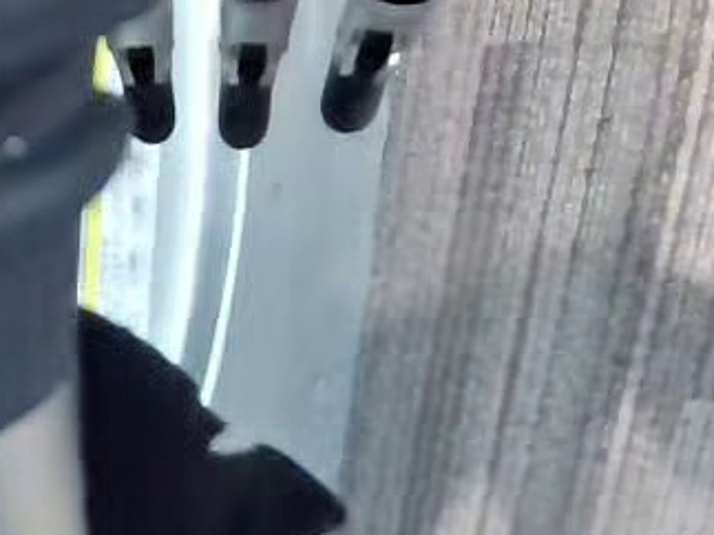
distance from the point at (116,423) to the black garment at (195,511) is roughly 2.4 centimetres
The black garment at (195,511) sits 12.5 centimetres from the camera.
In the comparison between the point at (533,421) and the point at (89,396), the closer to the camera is the point at (89,396).
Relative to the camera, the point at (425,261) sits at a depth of 38.3 centimetres.
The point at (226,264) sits 19.6 centimetres from the camera.
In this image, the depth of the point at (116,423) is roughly 11.5 centimetres.
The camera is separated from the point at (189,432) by 12.6 centimetres.
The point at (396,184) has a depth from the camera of 37.8 centimetres.
